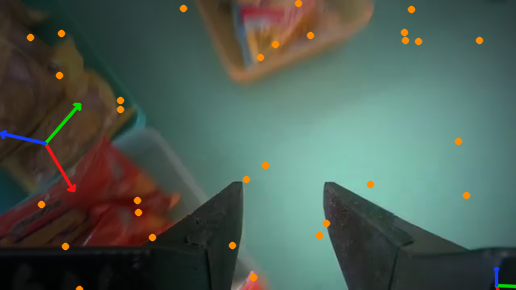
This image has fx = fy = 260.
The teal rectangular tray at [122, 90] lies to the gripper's left.
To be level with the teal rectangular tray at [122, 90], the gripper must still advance 20.9 centimetres.
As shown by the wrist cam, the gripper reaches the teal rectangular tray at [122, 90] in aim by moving up.
